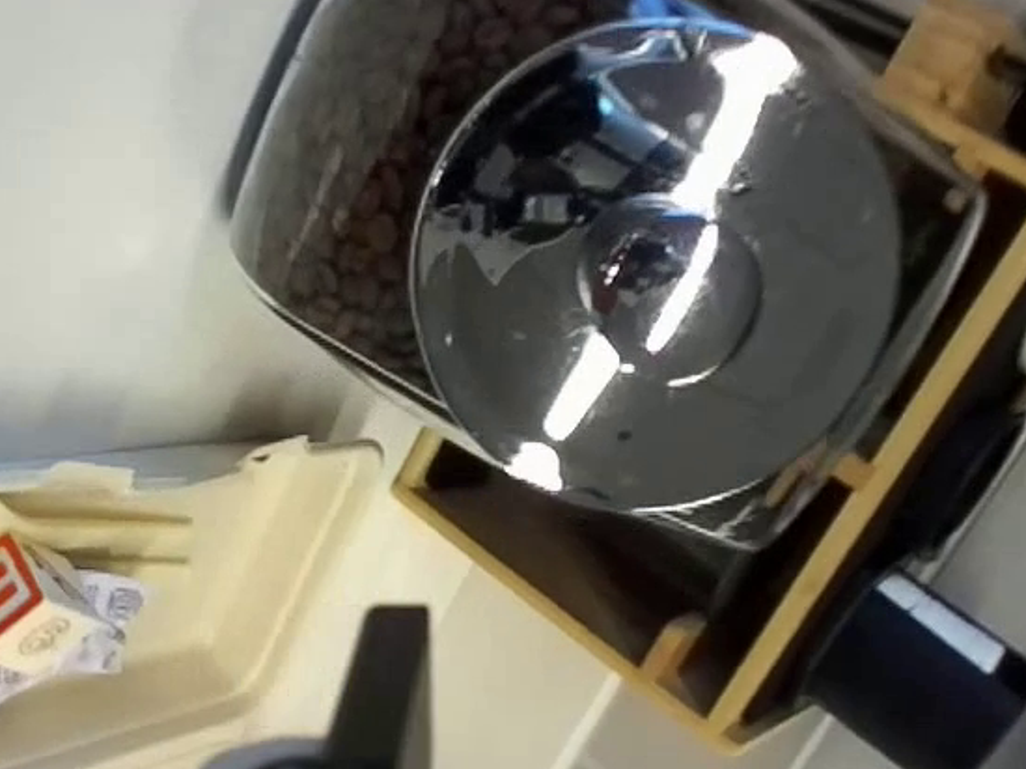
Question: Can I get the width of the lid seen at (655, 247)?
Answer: 12.8 cm

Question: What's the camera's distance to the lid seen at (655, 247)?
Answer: 35.6 cm

